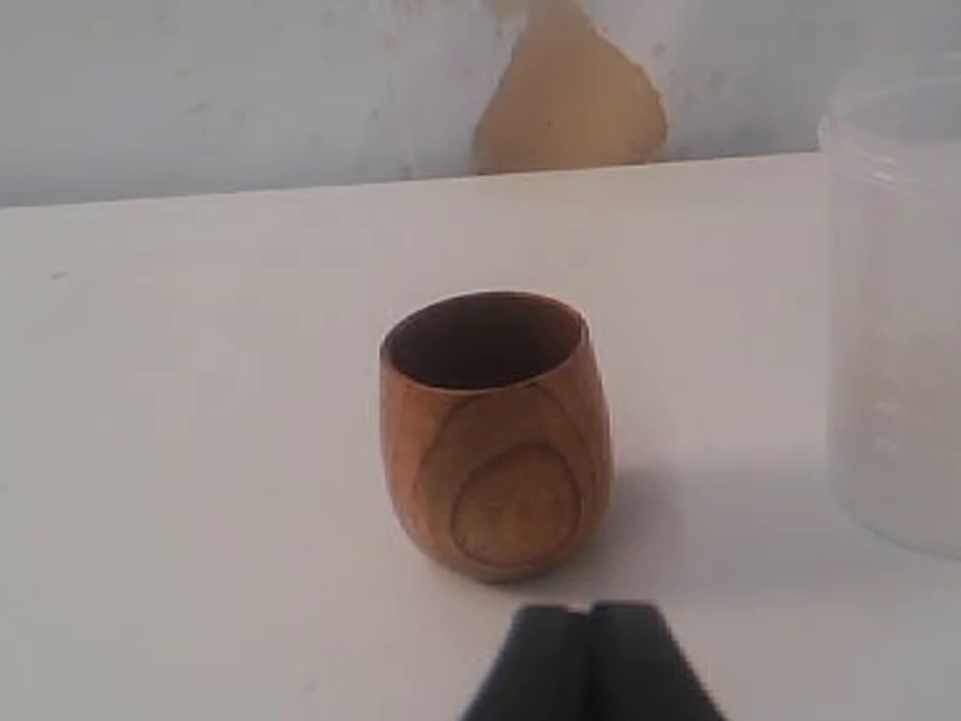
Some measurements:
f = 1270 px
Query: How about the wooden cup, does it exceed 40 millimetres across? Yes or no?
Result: Yes.
